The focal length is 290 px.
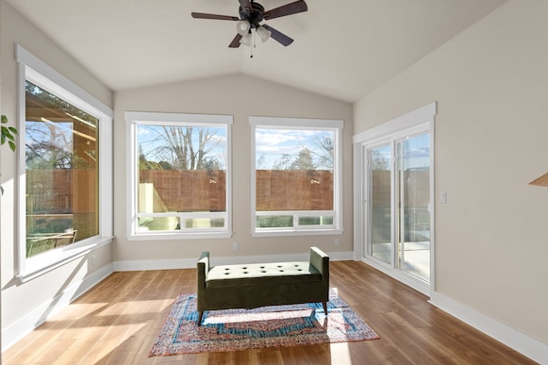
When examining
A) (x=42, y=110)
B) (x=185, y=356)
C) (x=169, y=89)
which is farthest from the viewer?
(x=169, y=89)

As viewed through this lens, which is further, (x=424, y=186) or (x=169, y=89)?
(x=169, y=89)

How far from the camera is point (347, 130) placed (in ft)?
17.4

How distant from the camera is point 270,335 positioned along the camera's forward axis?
8.50ft

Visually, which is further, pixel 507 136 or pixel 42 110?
pixel 42 110

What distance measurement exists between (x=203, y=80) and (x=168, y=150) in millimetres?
1282

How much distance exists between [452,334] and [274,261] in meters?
2.79

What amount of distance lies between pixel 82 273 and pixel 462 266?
14.4ft

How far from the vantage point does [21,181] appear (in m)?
2.62

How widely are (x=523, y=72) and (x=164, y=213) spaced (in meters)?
4.68

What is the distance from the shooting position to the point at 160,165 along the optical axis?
4.80m

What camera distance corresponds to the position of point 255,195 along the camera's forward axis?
4951mm

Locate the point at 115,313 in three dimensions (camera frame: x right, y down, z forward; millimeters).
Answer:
(-1661, 1375, 3066)

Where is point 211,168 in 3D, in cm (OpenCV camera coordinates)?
(-104, -23, 492)

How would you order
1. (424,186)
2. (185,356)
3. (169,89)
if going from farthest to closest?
1. (169,89)
2. (424,186)
3. (185,356)

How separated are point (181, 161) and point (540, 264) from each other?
4514mm

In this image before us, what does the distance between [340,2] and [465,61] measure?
1.35 metres

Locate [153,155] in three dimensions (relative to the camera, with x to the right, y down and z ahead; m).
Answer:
(-1.96, -0.44, 4.79)

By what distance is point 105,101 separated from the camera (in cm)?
437

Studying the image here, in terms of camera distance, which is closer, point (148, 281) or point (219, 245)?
point (148, 281)

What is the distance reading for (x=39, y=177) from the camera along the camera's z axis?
3.03 m

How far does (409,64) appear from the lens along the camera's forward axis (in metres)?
3.68

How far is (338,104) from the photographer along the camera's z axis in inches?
207
